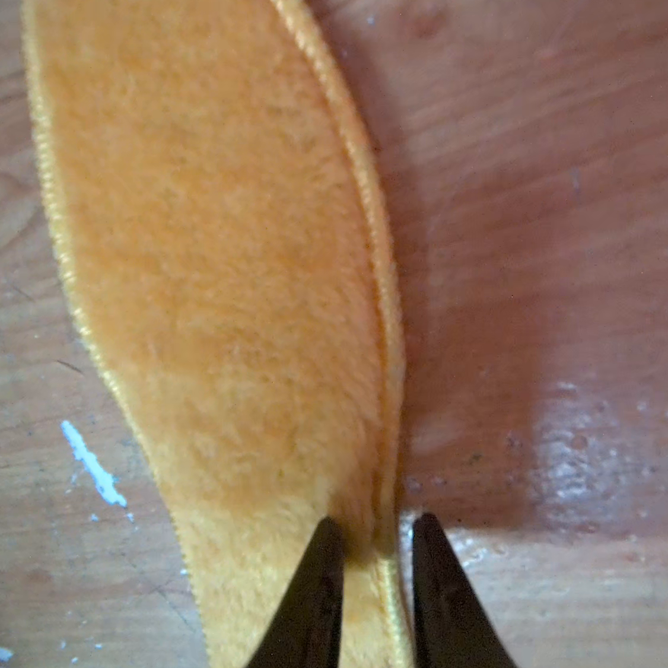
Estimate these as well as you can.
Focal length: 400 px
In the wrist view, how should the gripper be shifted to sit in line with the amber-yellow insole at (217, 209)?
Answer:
Left 3.6 cm; up 6.7 cm.
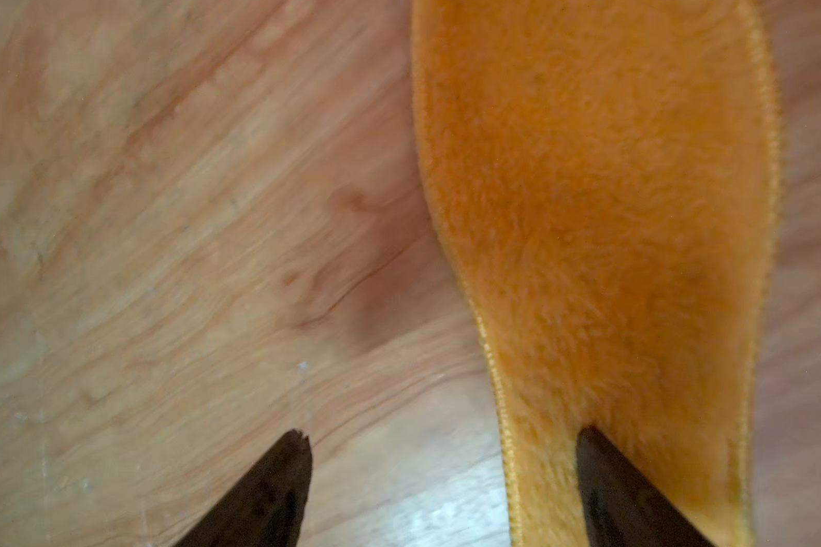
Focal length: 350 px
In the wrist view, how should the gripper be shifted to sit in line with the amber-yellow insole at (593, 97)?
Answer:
Right 3.6 cm; up 8.1 cm.
